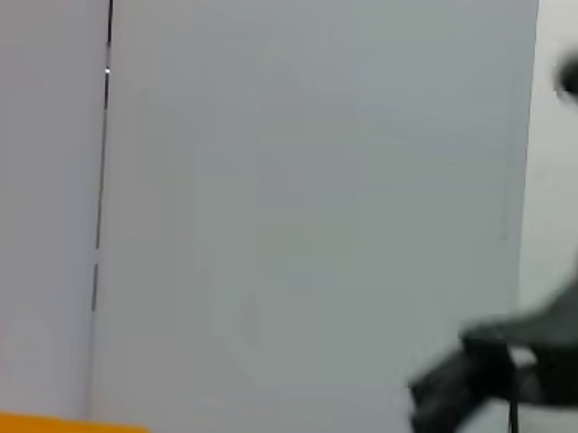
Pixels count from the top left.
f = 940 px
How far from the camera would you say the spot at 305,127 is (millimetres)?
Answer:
The camera is 895 mm from the spot at 305,127.
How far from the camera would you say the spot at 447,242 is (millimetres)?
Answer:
The camera is 862 mm from the spot at 447,242.
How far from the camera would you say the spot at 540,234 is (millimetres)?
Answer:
The camera is 2758 mm from the spot at 540,234.
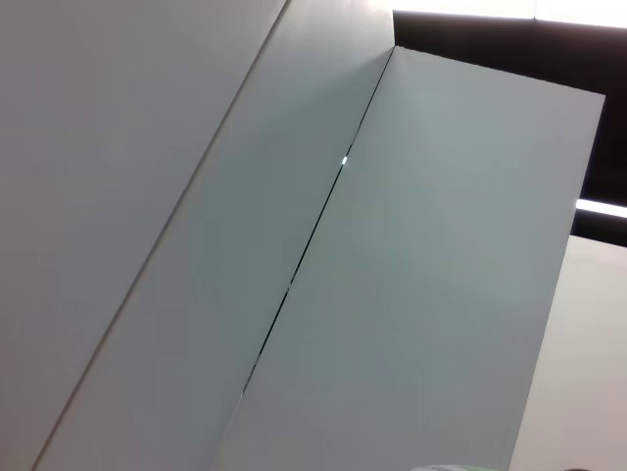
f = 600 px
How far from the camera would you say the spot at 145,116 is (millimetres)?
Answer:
The camera is 543 mm from the spot at 145,116.
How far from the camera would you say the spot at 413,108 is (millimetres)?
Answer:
The camera is 1162 mm from the spot at 413,108.
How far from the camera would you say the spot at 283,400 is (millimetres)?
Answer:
The camera is 934 mm from the spot at 283,400.
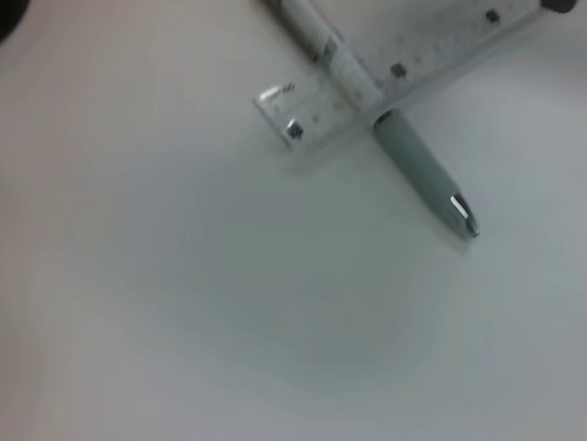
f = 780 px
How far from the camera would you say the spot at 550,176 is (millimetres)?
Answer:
The camera is 300 mm from the spot at 550,176.
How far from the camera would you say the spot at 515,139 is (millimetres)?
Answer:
The camera is 305 mm from the spot at 515,139.
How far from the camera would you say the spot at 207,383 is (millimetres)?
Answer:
The camera is 260 mm from the spot at 207,383.
